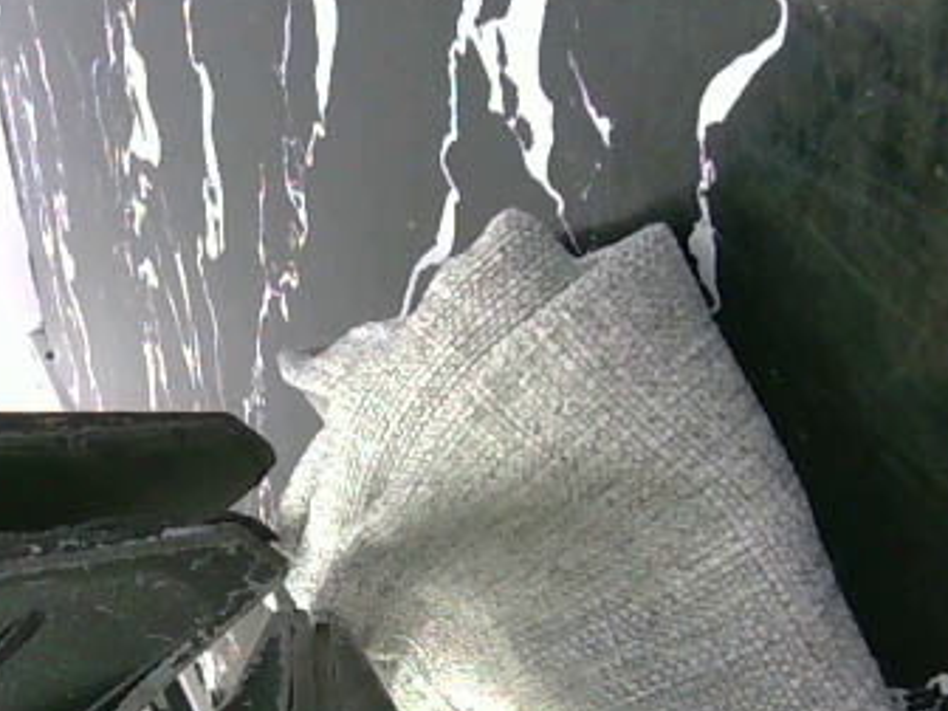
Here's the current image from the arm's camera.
[INFO] the cloth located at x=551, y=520 left/right of gripper: Right
